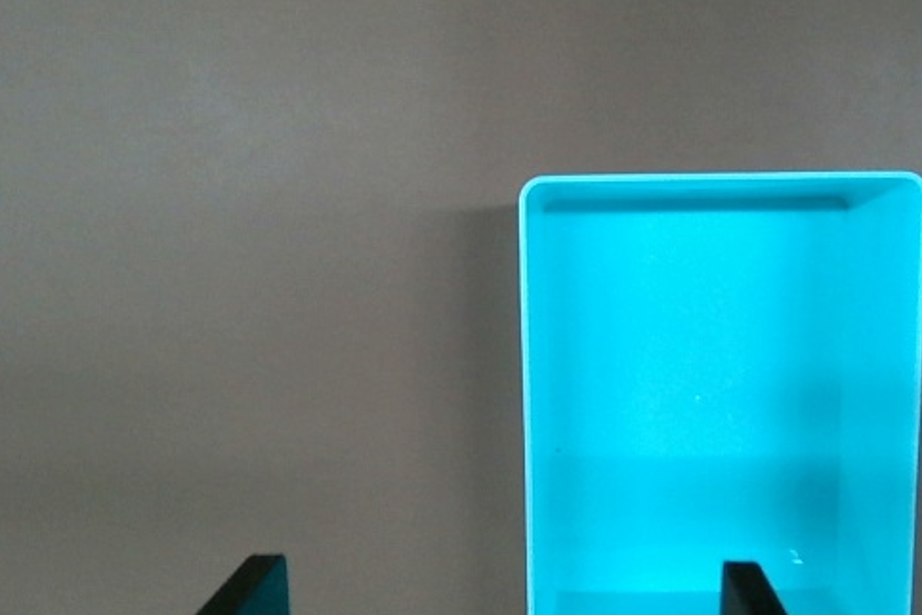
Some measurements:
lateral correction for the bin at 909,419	Right.
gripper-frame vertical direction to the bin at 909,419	Down.
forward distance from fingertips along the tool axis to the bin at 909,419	28.2 centimetres.
